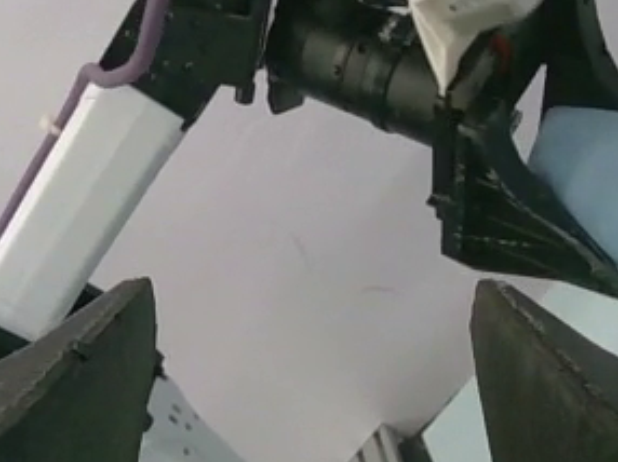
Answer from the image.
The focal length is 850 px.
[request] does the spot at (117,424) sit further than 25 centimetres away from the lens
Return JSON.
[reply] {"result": false}
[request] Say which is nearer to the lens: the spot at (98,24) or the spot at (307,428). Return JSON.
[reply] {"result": "spot at (98,24)"}
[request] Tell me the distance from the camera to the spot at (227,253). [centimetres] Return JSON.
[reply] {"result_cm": 88.0}
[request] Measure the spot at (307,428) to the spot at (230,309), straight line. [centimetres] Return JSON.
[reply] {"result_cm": 17.3}
